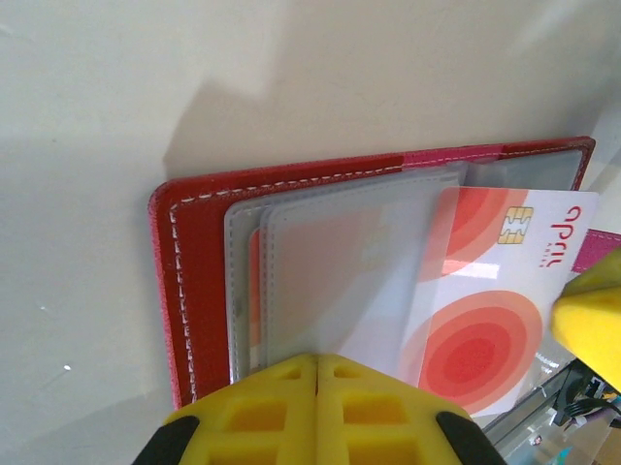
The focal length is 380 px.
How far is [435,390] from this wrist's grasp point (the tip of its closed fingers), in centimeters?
6.0

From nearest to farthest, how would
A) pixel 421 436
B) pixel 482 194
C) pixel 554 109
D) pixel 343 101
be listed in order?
pixel 421 436 < pixel 343 101 < pixel 482 194 < pixel 554 109

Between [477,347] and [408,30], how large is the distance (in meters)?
0.10

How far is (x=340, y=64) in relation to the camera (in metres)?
0.07

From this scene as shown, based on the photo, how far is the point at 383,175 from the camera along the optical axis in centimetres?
8.8

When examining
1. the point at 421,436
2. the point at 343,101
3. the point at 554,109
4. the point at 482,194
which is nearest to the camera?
the point at 421,436

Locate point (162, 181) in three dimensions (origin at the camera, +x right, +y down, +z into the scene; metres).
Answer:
(-0.025, -0.008, 0.064)

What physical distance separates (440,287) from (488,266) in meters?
0.02

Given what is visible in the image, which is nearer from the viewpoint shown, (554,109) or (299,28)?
(299,28)

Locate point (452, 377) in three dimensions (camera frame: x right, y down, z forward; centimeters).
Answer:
(4.9, 5.0, 13.1)

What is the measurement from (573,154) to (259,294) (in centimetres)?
12.7

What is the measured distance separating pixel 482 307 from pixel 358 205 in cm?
6.3

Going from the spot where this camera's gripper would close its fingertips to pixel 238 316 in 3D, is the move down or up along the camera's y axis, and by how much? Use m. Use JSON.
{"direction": "up", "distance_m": 0.018}

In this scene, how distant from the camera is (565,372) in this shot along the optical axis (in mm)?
296

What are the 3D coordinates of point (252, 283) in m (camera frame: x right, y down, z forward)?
(-0.012, 0.010, 0.076)

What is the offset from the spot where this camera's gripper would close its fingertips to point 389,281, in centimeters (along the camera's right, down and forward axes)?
(1.9, -2.2, 0.6)

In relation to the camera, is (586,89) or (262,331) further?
(586,89)

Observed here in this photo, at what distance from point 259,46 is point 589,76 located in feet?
0.42

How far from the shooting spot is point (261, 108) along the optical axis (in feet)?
0.23

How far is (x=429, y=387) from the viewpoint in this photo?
130 millimetres

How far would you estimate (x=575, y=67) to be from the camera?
125 millimetres

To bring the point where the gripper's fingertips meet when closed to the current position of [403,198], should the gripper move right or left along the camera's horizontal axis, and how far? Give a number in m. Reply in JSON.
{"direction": "right", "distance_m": 0.020}

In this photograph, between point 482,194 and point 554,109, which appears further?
point 554,109

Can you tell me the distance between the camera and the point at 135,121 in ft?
0.19

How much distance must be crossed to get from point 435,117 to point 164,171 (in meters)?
0.07

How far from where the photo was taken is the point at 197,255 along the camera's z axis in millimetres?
68

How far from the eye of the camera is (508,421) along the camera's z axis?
0.840 feet
